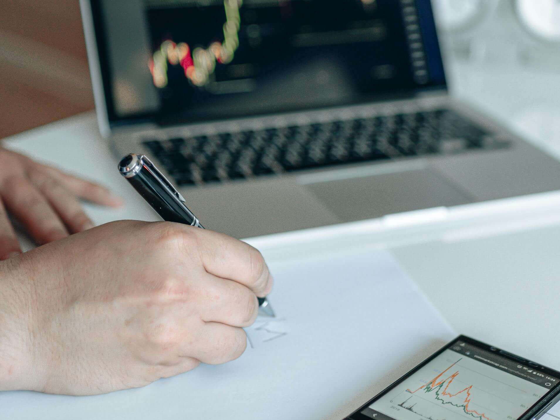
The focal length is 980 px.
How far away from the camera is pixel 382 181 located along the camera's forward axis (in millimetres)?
958

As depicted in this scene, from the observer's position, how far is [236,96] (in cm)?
109

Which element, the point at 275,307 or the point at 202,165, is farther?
the point at 202,165

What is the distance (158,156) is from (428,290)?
1.09ft

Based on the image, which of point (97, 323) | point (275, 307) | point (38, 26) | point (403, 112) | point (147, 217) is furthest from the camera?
point (38, 26)

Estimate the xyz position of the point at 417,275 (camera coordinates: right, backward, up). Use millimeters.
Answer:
(113, -805, -53)

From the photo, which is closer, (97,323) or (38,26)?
(97,323)

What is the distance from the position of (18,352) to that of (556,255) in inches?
17.7

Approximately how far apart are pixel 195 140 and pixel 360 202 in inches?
8.0

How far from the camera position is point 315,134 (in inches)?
41.0

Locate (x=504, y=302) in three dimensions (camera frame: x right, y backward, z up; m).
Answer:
(0.17, -0.76, -0.07)

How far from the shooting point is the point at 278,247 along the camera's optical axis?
85 centimetres

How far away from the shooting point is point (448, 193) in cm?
93

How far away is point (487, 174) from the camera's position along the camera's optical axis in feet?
3.16

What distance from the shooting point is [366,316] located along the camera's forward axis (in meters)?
0.74

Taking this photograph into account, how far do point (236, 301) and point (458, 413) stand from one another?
160 millimetres

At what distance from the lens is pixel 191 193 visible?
0.92 metres

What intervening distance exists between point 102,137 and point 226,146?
156mm

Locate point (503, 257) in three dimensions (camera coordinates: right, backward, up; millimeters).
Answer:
(191, -834, -40)

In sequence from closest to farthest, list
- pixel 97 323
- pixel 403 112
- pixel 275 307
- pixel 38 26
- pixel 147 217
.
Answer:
pixel 97 323
pixel 275 307
pixel 147 217
pixel 403 112
pixel 38 26

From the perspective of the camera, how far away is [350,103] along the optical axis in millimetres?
1118

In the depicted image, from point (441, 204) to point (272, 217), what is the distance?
0.16 metres

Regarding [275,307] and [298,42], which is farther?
[298,42]
